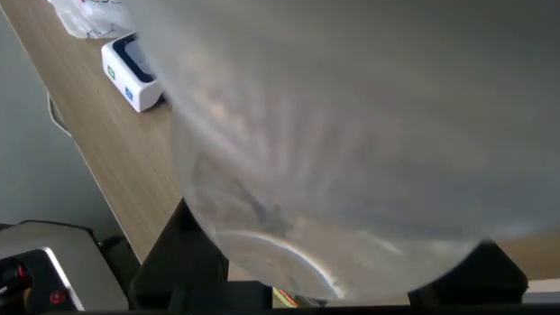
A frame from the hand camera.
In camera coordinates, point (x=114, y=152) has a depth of 42 cm.
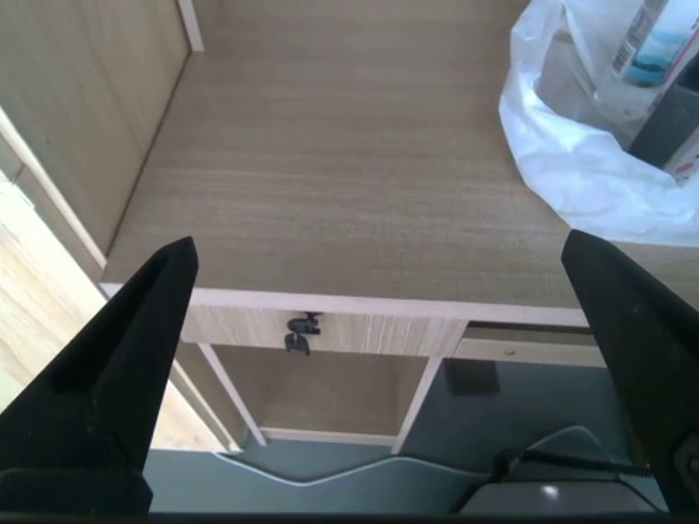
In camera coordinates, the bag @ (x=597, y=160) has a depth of 39 cm.
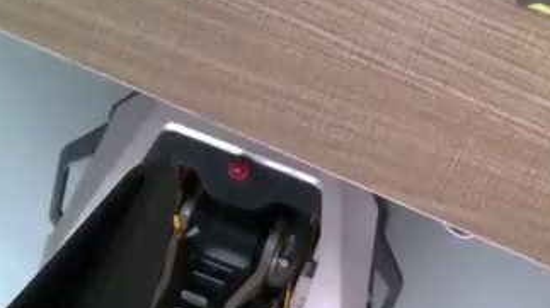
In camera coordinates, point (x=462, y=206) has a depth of 28 cm.
